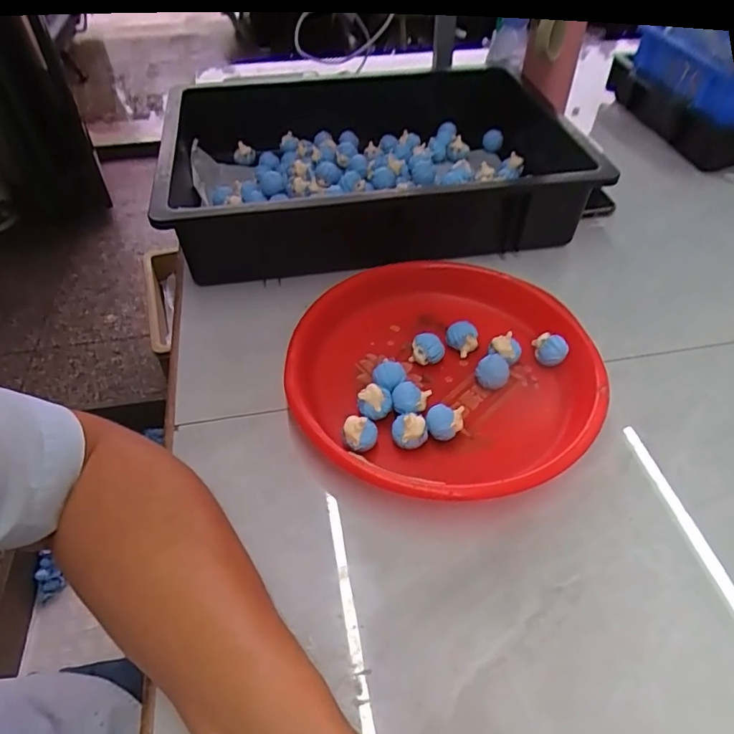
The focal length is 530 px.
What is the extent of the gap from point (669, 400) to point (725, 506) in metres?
0.097

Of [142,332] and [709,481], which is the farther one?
[142,332]

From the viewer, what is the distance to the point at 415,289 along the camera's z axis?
520mm

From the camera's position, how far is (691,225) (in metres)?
0.614

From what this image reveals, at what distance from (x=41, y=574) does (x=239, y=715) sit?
1019 mm

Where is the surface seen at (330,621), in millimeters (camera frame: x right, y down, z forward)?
(-23, 160, 334)

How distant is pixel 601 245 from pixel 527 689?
1.514 feet

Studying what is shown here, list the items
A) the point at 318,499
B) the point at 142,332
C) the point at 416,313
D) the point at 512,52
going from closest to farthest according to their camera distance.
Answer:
the point at 318,499, the point at 416,313, the point at 512,52, the point at 142,332

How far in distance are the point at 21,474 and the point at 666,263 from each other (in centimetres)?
60.5

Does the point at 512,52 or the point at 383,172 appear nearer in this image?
the point at 383,172

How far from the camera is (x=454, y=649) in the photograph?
1.054 ft

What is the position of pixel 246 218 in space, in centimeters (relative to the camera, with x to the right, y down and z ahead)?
(-11.0, -13.5, 48.5)

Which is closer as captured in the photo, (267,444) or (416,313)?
(267,444)

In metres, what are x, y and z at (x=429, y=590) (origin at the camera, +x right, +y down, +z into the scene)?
(0.041, 0.144, 0.343)

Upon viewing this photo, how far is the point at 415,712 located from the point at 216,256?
41.7cm

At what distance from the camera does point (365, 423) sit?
0.401 meters

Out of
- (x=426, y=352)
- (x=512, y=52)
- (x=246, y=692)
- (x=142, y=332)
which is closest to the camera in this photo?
(x=246, y=692)

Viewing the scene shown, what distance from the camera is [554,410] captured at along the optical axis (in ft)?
1.433

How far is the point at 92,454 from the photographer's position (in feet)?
1.045

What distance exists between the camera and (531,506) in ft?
1.261

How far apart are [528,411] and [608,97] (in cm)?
68.8

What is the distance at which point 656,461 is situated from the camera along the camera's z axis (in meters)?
0.407

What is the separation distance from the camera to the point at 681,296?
0.535 m
